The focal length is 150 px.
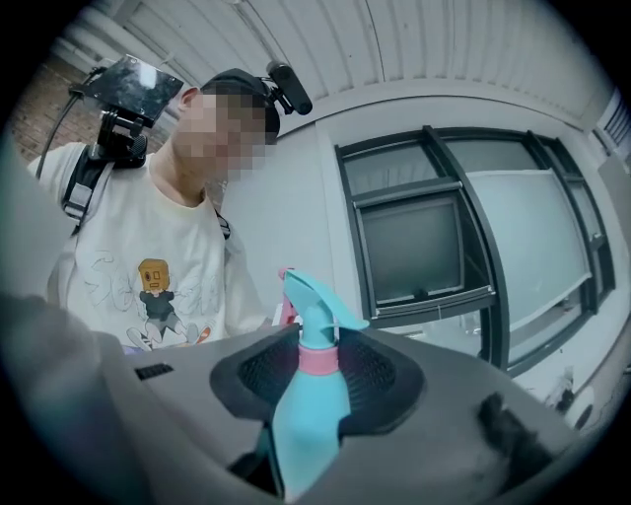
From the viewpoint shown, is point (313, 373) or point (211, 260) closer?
point (313, 373)

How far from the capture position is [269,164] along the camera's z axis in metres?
1.210

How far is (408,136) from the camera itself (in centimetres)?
114.9

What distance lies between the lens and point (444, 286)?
0.974 m

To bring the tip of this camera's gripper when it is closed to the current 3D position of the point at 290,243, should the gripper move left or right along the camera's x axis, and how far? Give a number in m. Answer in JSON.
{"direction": "left", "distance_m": 0.170}

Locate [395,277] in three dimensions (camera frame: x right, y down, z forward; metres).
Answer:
(0.606, 0.195, 1.096)

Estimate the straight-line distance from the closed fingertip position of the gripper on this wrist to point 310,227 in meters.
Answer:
0.813

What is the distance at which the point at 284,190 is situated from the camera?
104.8 centimetres

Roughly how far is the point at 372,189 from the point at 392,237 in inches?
19.54

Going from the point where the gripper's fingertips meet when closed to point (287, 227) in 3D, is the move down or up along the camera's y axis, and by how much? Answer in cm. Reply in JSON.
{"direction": "up", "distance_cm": 22.0}

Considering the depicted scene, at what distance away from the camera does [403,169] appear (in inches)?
47.18

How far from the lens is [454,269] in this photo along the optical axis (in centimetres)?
95.0

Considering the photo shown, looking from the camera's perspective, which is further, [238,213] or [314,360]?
[238,213]

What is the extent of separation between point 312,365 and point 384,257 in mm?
1153

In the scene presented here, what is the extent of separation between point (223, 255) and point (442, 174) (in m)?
1.663

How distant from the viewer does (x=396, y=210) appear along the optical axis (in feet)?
3.601

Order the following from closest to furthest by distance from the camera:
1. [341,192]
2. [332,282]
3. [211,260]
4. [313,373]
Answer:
[313,373], [211,260], [332,282], [341,192]

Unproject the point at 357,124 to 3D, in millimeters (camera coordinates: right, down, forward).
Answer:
(360, -1206, 1124)

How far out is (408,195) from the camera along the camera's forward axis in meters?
0.966

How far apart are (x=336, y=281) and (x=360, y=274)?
0.896 feet

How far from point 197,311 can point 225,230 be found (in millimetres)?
178

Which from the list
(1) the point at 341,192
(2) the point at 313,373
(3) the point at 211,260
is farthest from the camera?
(1) the point at 341,192

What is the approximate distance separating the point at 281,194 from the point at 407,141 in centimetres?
140.4

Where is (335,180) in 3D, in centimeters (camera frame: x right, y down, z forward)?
(10.9, -48.0, 92.0)

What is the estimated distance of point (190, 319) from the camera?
0.179m

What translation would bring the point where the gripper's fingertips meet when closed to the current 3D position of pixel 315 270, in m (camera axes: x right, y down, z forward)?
(-0.010, 0.044, 0.700)

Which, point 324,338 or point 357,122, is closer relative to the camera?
point 324,338
